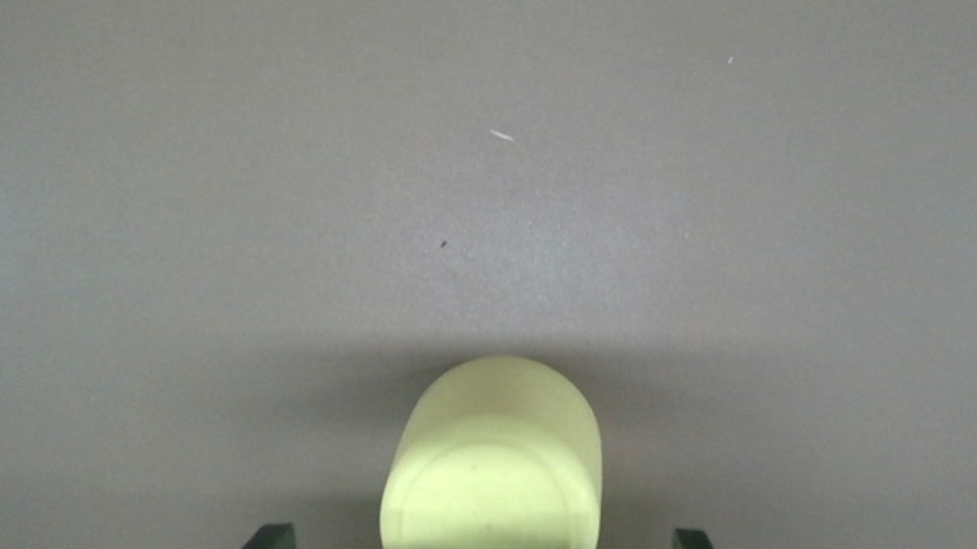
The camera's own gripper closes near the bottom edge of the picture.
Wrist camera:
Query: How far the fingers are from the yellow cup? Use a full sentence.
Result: From the fingertips, the distance to the yellow cup comes to 0.015 metres.
